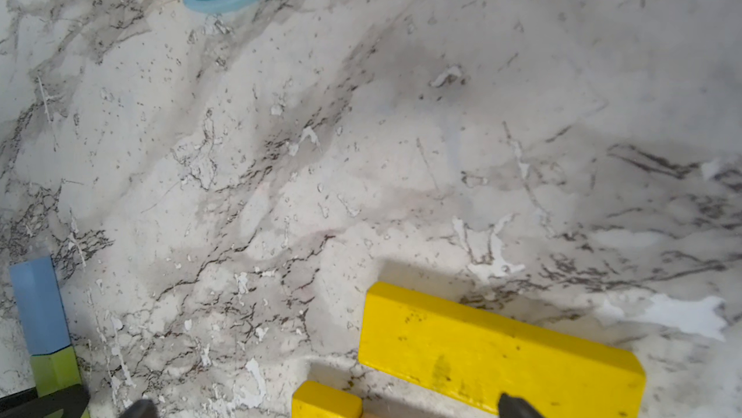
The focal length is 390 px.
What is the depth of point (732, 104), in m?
0.113
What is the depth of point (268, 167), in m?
0.187
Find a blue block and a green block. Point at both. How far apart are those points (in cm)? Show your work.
Blue block: at (33, 275), depth ≈ 26.3 cm
Green block: at (53, 368), depth ≈ 26.4 cm
Difference in the image plane ≈ 6.0 cm
Depth difference = 26.4 - 26.3 = 0.1 cm
Distance = √(difference in the image plane² + depth difference²) = √(6.0² + 0.1²) = 6.0 cm
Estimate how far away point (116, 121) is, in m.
0.230
